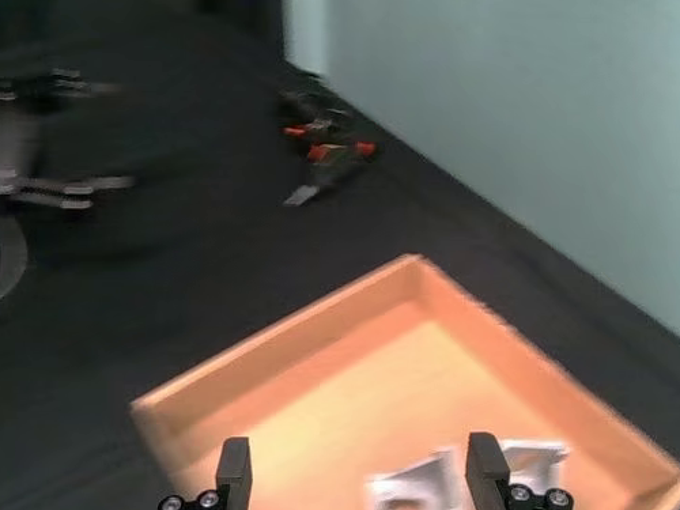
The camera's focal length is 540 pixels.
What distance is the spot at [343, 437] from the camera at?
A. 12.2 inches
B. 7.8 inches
A
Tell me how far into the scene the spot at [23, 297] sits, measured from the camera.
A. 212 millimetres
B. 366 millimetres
B
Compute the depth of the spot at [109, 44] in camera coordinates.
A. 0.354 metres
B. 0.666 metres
B
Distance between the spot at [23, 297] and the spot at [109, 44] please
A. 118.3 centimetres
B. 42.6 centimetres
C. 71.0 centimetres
B
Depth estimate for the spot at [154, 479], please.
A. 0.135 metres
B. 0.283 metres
B
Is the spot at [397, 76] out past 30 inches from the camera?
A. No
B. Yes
B
